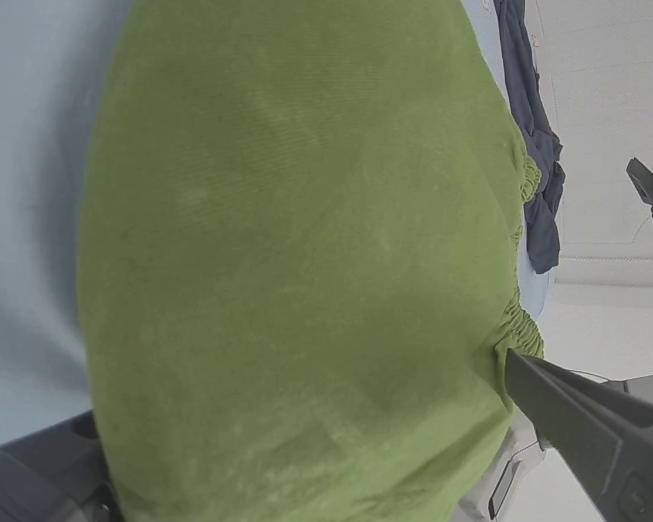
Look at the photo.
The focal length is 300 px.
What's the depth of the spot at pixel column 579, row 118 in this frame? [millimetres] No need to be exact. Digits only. 592
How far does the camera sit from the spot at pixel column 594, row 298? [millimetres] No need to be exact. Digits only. 639
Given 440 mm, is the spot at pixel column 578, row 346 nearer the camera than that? no
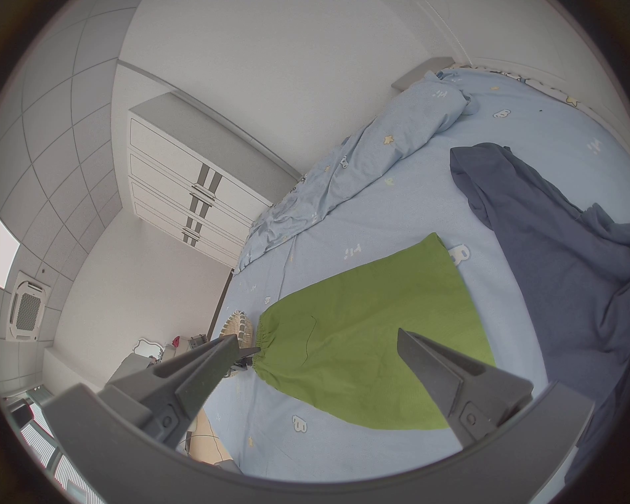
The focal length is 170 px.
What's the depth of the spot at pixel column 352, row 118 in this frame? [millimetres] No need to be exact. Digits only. 1140
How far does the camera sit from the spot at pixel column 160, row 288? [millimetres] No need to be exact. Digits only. 2228
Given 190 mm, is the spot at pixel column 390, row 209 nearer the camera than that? no
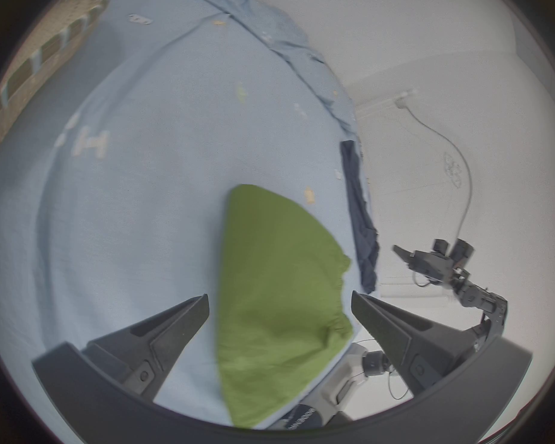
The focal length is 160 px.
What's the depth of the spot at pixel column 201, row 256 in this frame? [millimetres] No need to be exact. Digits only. 140
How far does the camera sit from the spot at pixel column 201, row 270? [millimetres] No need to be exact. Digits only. 138
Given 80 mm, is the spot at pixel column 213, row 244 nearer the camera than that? no
